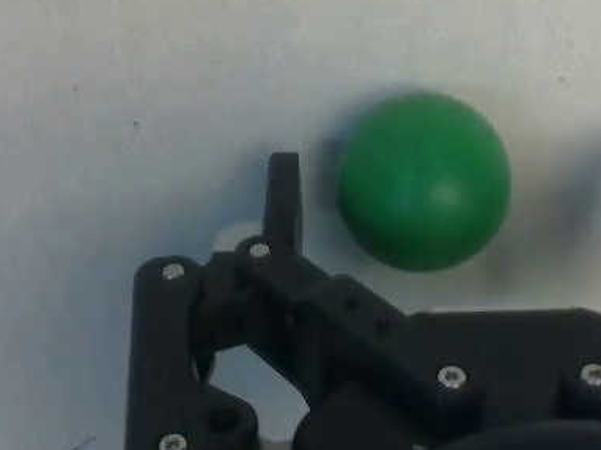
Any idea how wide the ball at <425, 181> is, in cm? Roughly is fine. 4 centimeters
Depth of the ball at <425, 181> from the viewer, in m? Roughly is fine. 0.22 meters
